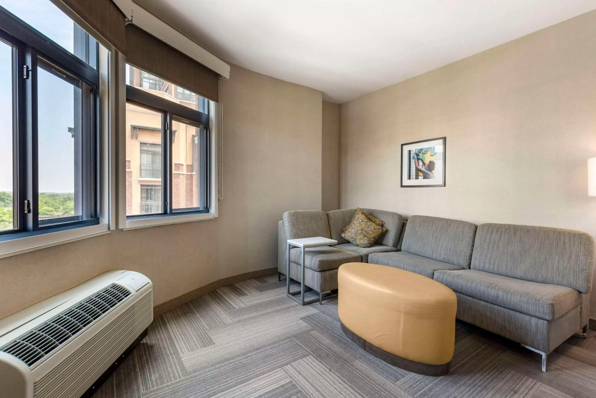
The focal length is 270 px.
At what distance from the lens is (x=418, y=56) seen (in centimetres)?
320

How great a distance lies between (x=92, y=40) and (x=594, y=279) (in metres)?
4.72

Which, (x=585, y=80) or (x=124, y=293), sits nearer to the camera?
(x=124, y=293)

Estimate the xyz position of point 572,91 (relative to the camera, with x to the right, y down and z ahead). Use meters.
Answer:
(2.53, -0.99, 2.48)

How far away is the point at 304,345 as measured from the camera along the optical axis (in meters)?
2.16

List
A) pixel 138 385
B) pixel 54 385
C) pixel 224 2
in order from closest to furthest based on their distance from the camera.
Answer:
pixel 54 385
pixel 138 385
pixel 224 2

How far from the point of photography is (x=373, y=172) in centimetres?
439

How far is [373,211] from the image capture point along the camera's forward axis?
4.14m

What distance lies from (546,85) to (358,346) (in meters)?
3.03

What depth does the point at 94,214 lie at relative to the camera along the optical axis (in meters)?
2.12

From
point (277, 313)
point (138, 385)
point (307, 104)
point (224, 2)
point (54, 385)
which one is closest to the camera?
point (54, 385)

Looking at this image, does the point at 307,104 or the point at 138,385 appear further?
the point at 307,104

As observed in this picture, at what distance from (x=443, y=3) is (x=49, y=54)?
2942 mm

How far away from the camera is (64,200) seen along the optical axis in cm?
189

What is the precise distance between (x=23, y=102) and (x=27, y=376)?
1.46m

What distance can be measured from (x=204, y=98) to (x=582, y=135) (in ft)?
12.6

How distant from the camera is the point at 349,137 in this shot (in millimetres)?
4824

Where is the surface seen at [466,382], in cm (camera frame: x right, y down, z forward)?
(110, 120, 175)

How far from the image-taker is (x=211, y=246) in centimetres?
329

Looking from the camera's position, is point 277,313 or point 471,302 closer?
point 471,302

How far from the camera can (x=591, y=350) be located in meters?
2.11

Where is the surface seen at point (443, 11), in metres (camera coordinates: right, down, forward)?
(1.29, -1.65, 2.38)

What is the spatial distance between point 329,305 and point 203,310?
1.34 meters
